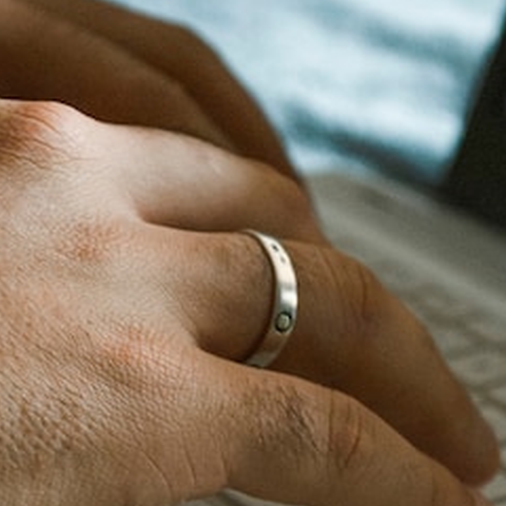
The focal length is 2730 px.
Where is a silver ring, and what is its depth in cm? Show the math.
Location: (279, 302)
Opposite edges: (268, 365), (279, 241)
Size in pixels = sqrt((279 - 268)^2 + (365 - 241)^2) = 124 px
Real size ≈ 1.9 cm
Distance = focal length * real size / size in pixels = 2730 * 1.9 / 124 = 41.8 cm
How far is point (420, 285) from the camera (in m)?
0.570
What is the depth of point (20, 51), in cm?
49.3
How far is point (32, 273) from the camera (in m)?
0.397
